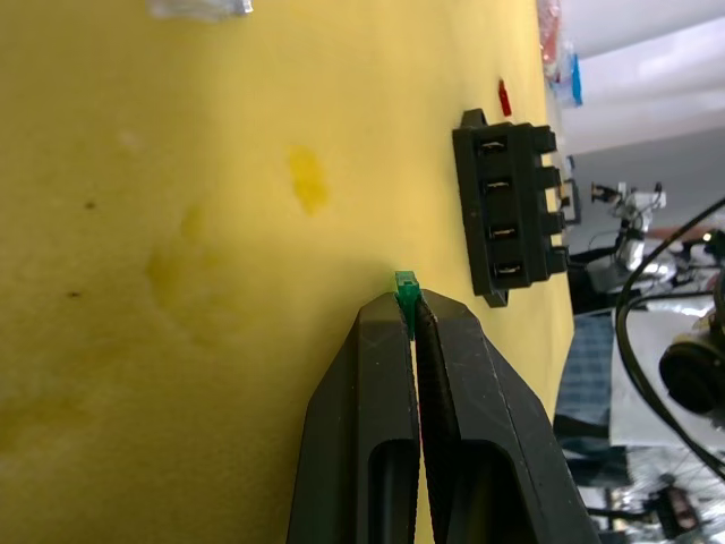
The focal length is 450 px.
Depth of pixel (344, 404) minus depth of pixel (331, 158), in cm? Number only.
-2.3
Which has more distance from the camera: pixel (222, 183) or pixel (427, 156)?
pixel (427, 156)
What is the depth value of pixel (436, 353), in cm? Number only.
7.3
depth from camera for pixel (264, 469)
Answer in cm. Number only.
6.8
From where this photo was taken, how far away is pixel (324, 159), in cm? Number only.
8.7
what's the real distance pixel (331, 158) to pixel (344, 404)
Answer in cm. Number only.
4.8
